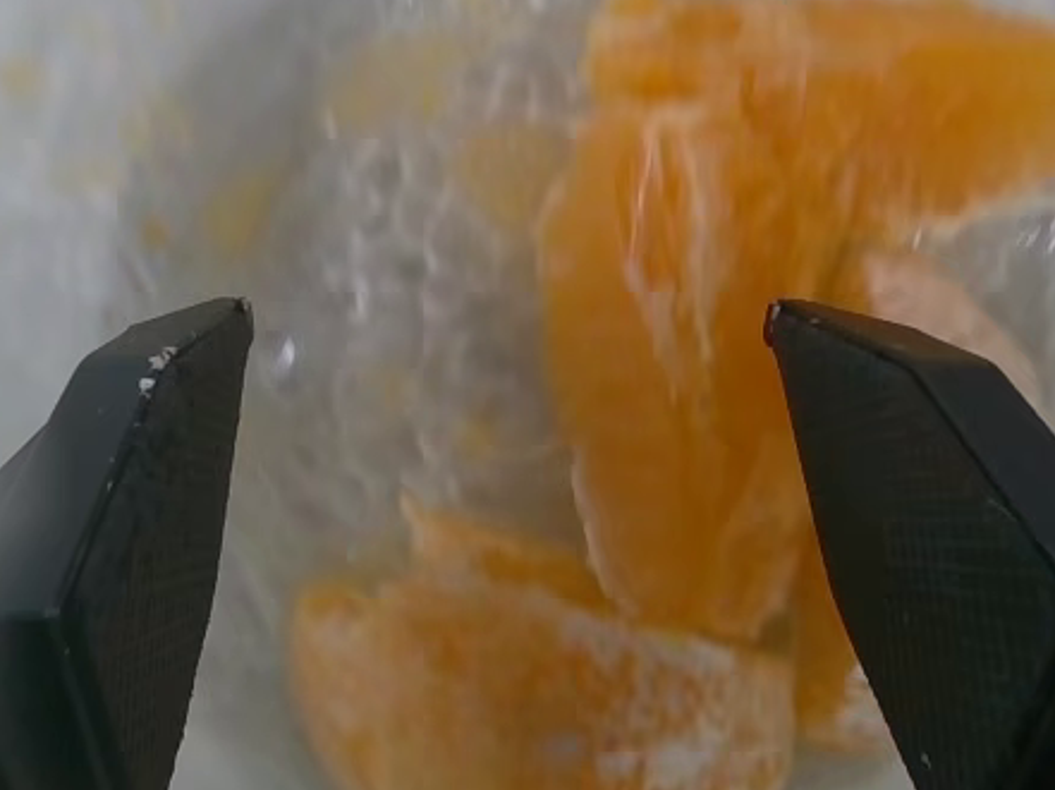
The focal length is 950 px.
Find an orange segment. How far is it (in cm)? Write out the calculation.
Location: (675, 228)
Edge pixels: (642, 618), (704, 111)
Size in pixels = √((704 - 642)² + (618 - 111)²) = 511 px
Real size ≈ 5.8 cm
Depth = focal length · real size / size in pixels = 950 · 5.8 / 511 = 10.8 cm
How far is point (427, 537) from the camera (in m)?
0.114
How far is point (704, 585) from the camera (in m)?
0.104
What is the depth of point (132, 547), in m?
0.067
